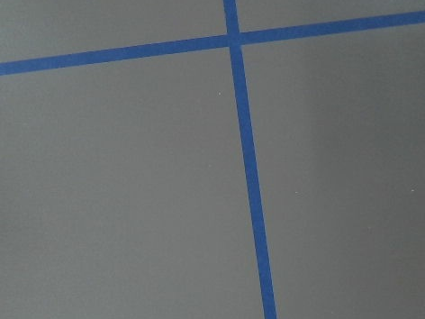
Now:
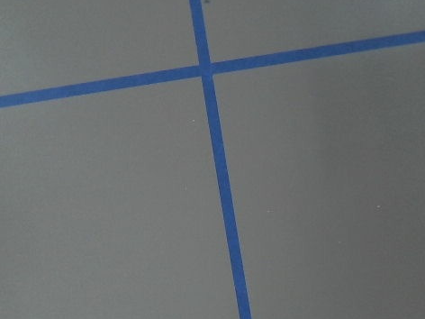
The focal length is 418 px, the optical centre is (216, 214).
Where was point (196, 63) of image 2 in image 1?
[224, 32]
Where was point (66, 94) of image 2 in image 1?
[85, 61]
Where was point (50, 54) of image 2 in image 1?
[69, 18]
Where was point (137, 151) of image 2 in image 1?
[159, 125]
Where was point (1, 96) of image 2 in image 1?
[15, 62]
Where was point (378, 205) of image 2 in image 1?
[411, 190]
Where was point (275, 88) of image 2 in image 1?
[308, 62]
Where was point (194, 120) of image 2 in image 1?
[220, 93]
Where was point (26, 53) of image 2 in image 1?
[43, 16]
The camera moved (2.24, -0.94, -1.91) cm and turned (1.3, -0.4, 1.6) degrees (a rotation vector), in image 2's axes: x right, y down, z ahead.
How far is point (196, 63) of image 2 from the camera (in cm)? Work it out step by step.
In image 1: (224, 32)
Lens distortion: small
Corrected for the turn = (224, 32) rotated by (-1.3, 0.4, -1.6) degrees = (222, 43)
Disparity in x = 222 - 196 = 26 px
Pixels from centre = 222 - 216 = 6 px
Depth = (focal length * move right - pixels from centre * move ahead) / disparity = (418 * 2.24 - 6 * (-1.91)) / 26 = (936.32 - (-11.46)) / 26 = 947.78 / 26 = 36.5 cm
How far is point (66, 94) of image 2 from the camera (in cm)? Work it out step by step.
In image 1: (85, 61)
Lens distortion: small
Corrected for the turn = (85, 61) rotated by (-1.3, 0.4, -1.6) degrees = (85, 76)
Disparity in x = 85 - 66 = 19 px
Pixels from centre = 85 - 216 = -131 px
Depth = (focal length * move right - pixels from centre * move ahead) / disparity = (418 * 2.24 - (-131) * (-1.91)) / 19 = (936.32 - 250.21) / 19 = 686.11 / 19 = 36.1 cm
